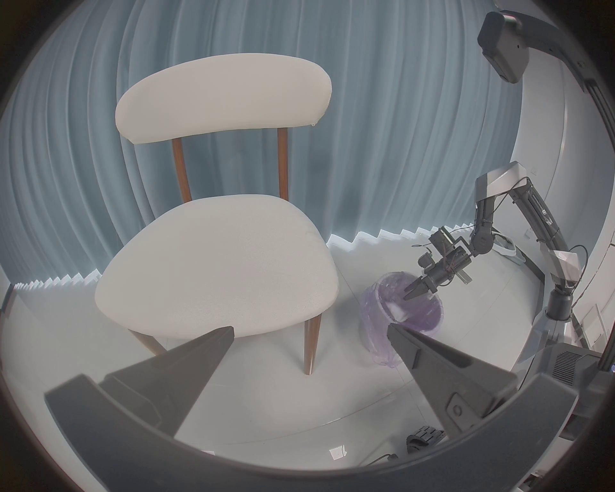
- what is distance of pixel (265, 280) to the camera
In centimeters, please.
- Approximately 20.0 cm.
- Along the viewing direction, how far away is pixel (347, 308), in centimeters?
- Approximately 67.1 cm.
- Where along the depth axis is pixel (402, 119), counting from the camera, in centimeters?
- Approximately 61.9 cm.
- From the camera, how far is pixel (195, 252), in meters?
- Approximately 0.229 m.
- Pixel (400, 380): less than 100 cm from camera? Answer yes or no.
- Yes.
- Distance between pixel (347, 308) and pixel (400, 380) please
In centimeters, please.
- Approximately 34.9 cm.
